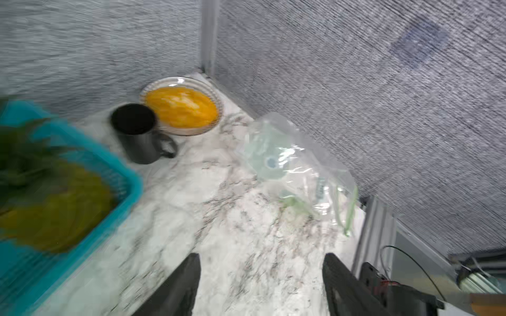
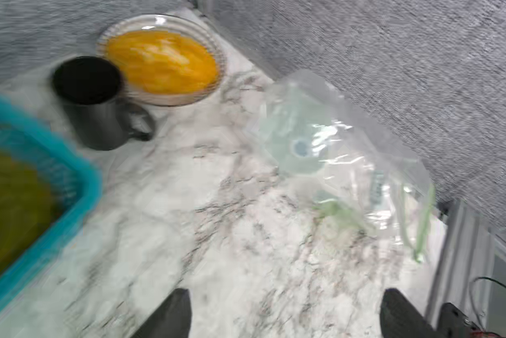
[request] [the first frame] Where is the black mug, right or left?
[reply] left
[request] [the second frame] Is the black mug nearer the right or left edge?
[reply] left
